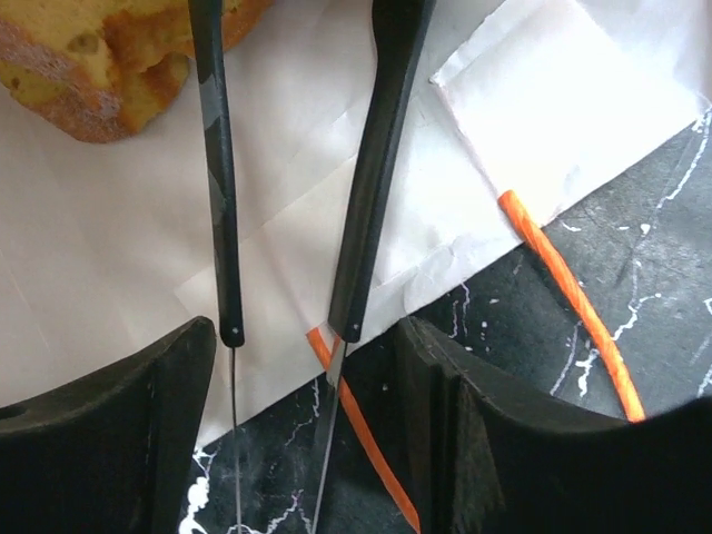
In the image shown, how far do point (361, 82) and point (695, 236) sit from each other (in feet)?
0.347

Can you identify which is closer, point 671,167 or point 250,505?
point 671,167

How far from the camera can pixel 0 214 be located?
210 mm

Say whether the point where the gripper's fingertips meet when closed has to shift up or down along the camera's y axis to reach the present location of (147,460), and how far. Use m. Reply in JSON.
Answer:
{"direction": "down", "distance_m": 0.019}

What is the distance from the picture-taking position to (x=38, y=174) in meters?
0.202

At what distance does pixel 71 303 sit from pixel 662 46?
0.741 feet

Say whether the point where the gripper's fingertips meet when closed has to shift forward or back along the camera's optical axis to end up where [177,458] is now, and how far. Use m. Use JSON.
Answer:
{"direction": "back", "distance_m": 0.038}

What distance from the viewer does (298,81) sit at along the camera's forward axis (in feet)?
0.540

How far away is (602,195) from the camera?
0.138 metres

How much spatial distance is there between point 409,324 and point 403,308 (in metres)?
0.016

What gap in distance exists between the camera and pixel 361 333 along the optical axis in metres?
0.156

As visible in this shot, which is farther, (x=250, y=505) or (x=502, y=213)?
(x=250, y=505)

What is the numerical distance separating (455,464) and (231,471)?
11.3cm

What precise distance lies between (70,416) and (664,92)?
157 mm

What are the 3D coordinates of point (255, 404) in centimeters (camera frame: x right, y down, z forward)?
(-3.6, 5.0, 17.2)

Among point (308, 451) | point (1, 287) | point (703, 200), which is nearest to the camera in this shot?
point (703, 200)

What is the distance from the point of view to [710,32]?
0.130 m

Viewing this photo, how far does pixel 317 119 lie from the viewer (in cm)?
16.2

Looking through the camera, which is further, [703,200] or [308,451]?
[308,451]

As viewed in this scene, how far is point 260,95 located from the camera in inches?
6.64

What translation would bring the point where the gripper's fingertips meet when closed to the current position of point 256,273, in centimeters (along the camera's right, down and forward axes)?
(-2.0, -1.6, 2.2)

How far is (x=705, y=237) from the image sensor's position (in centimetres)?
13.1

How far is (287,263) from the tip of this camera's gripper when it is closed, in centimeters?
2.8

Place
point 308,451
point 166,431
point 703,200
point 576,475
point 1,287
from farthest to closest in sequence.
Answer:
point 1,287 > point 308,451 > point 703,200 > point 166,431 > point 576,475

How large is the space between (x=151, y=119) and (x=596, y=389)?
177 mm

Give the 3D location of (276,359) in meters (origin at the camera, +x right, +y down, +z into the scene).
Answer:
(-0.028, 0.033, 0.169)

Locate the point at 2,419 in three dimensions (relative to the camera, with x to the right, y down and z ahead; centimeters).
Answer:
(-5.5, 2.4, 7.1)
